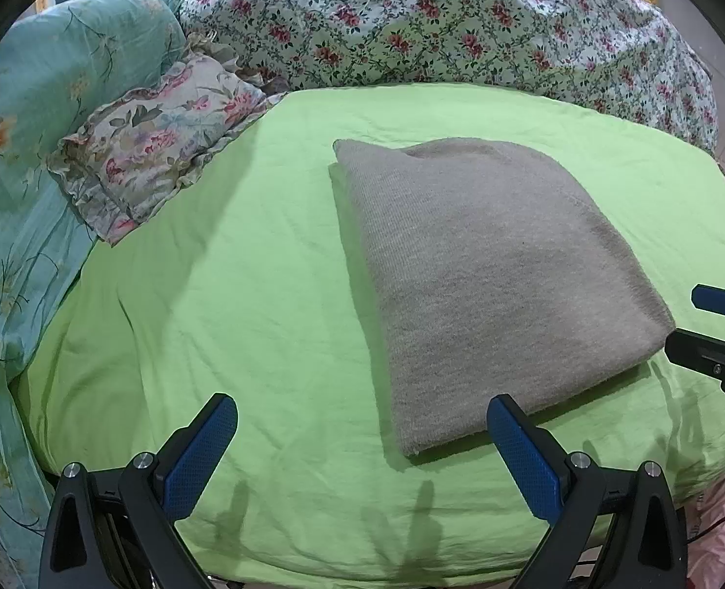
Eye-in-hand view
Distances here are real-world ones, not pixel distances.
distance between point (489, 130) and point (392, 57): 25 cm
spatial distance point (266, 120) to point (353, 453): 53 cm
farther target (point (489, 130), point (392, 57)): point (392, 57)
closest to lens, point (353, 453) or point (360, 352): point (353, 453)
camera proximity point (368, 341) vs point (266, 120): point (368, 341)
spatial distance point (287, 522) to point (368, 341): 14 cm
